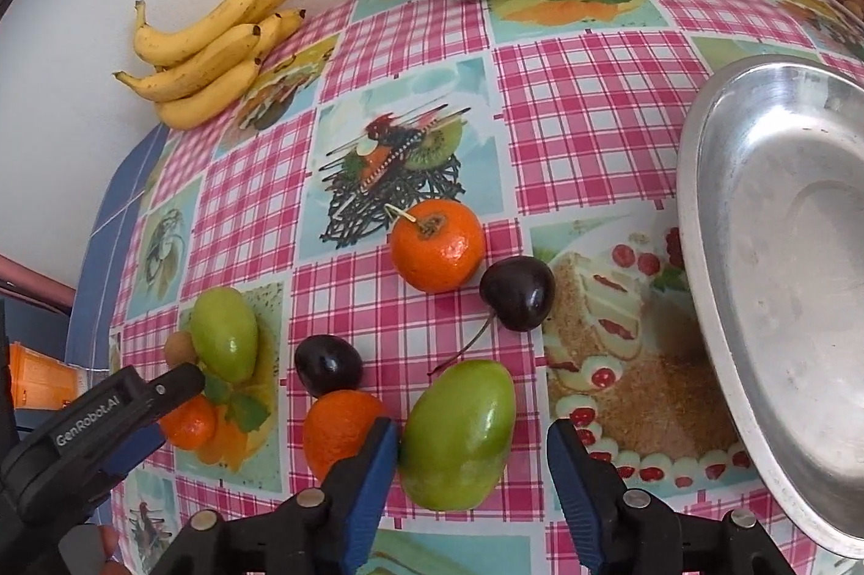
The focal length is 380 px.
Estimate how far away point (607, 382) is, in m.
0.13
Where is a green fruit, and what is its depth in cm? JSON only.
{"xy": [456, 438], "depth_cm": 11.1}
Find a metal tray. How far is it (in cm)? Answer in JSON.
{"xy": [765, 251], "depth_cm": 12.2}
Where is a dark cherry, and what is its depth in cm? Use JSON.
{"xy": [327, 364], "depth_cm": 14.3}
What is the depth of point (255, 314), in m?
0.19
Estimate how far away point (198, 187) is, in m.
0.25
